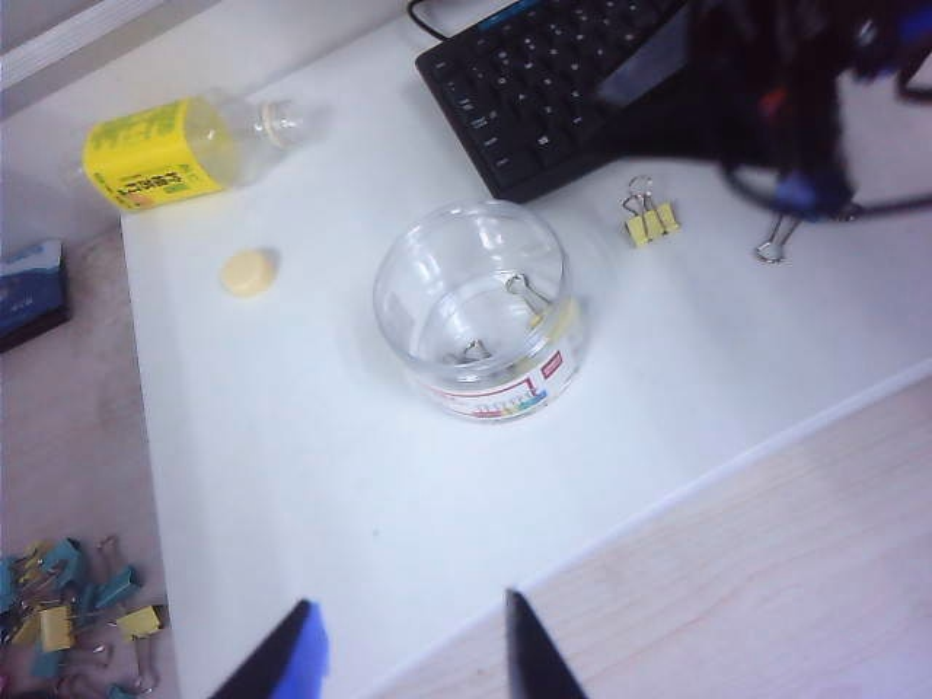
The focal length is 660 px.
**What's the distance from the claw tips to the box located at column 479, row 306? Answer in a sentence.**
The straight-line distance between the gripper tips and the box located at column 479, row 306 is 12.0 in.

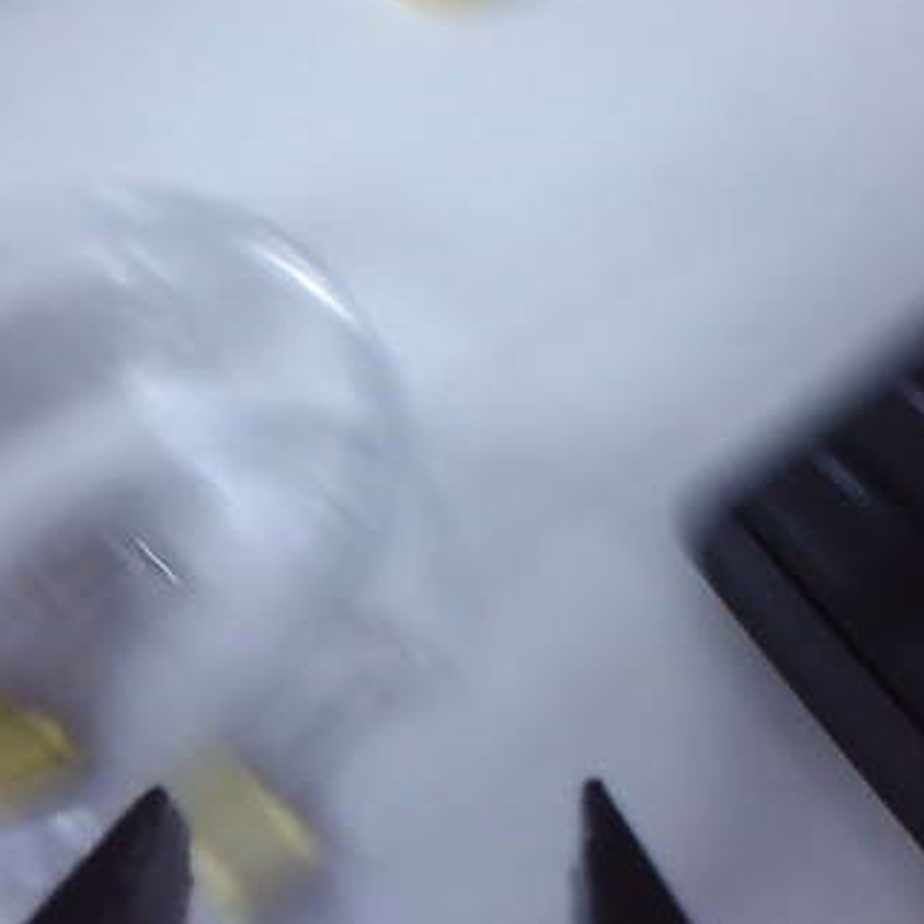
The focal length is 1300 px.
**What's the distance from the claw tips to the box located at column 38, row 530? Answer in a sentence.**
The straight-line distance between the gripper tips and the box located at column 38, row 530 is 6.5 in.

